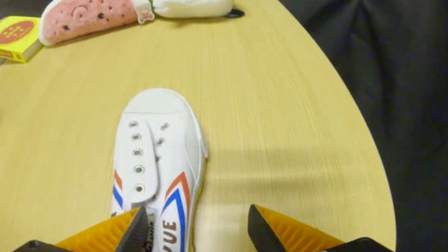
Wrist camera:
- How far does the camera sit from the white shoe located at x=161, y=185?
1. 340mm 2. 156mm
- 2. 156mm
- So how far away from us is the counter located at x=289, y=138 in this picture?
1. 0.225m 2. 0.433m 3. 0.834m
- 1. 0.225m
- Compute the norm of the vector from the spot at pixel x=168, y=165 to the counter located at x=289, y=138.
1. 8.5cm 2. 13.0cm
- 2. 13.0cm
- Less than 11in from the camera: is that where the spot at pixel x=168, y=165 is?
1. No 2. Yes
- 2. Yes
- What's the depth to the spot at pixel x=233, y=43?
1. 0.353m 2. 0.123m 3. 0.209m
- 1. 0.353m
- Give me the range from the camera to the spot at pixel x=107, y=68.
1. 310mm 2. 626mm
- 1. 310mm
